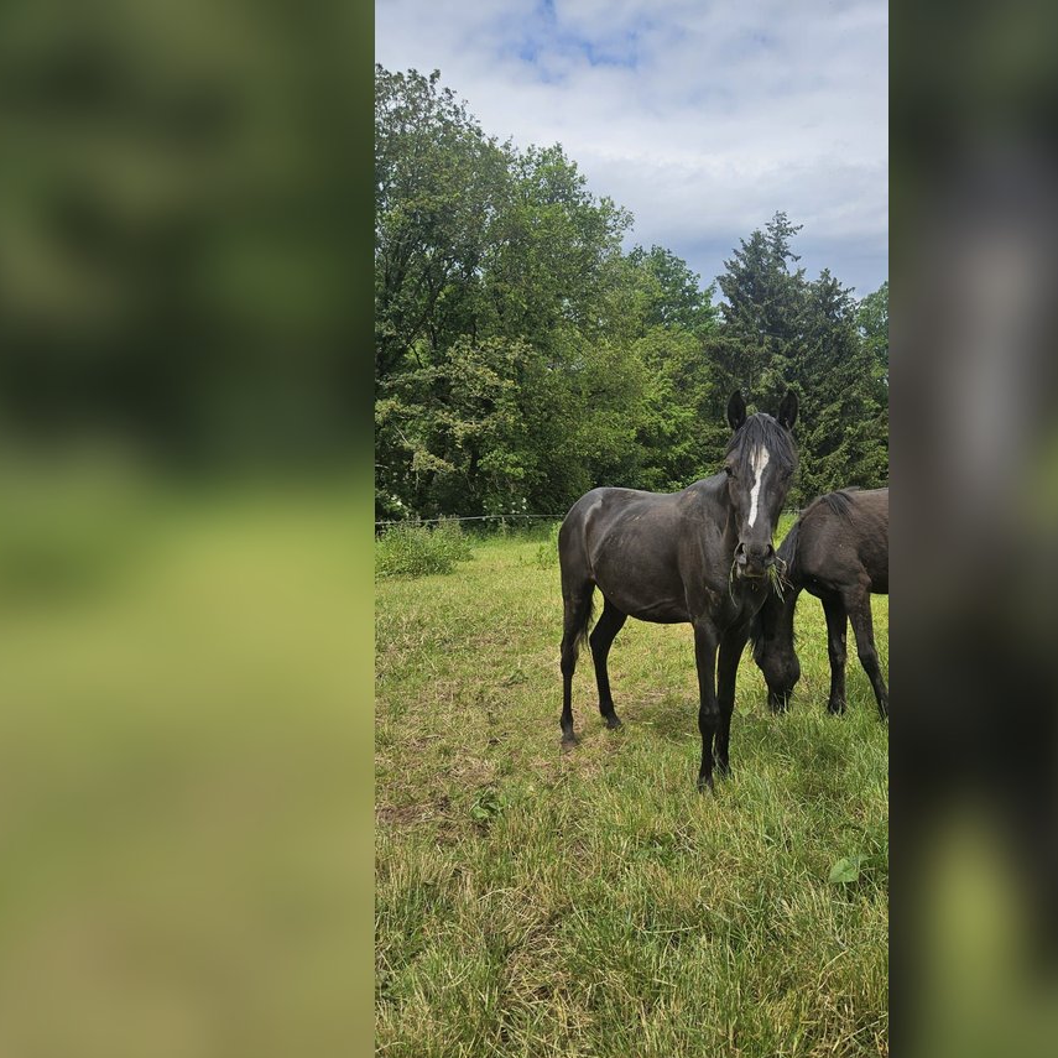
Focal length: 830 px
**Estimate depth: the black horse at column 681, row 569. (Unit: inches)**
151.9

